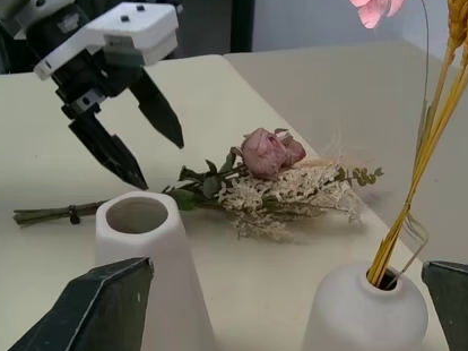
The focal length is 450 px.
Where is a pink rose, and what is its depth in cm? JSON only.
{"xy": [263, 151], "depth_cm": 39.4}
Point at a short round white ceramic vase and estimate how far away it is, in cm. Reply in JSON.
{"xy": [366, 330], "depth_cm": 25.6}
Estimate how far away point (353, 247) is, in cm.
43.6
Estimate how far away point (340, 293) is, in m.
0.272
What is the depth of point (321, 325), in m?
0.273
